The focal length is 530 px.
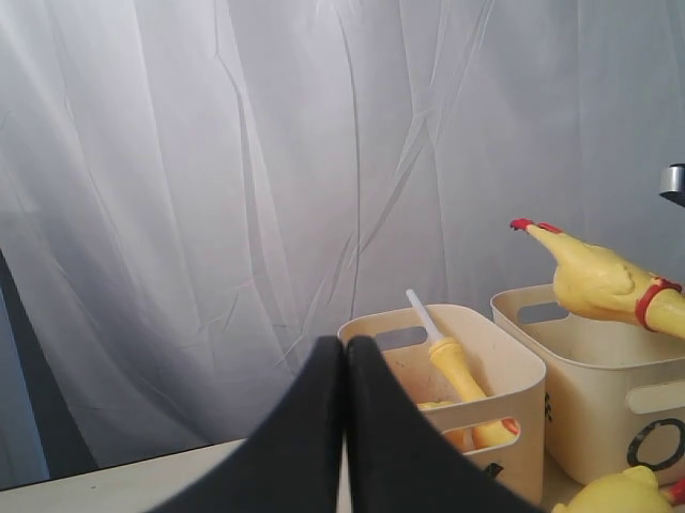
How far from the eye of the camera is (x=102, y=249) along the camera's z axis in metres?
0.82

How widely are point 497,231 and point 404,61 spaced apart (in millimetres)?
316

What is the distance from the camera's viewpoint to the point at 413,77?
0.82 metres

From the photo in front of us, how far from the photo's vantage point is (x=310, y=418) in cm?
8.1

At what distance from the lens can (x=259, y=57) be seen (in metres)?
0.78

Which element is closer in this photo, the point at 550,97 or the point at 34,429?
the point at 550,97

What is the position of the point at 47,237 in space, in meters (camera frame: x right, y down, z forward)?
(-0.459, 0.008, 0.831)

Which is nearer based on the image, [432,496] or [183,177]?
[432,496]

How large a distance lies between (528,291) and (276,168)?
410mm

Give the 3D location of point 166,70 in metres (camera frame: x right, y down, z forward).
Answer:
(-0.250, -0.233, 0.759)

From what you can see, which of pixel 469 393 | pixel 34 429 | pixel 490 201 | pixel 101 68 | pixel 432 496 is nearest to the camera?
pixel 432 496

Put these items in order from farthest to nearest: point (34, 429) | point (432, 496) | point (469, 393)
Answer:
point (34, 429), point (469, 393), point (432, 496)

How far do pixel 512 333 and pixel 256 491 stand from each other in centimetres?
62.2

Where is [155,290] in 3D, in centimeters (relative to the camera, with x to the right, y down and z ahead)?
(-29.5, 9.2, 84.1)

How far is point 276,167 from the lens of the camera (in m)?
0.81

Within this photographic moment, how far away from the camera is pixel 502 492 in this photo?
0.06 m

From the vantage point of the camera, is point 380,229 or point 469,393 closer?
point 469,393

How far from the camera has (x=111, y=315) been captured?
87.8 centimetres

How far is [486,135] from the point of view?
0.85m

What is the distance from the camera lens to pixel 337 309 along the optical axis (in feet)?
2.86

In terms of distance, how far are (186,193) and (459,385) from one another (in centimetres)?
47.9

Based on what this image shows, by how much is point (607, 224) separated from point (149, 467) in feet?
2.61

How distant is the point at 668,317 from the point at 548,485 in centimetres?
23.4
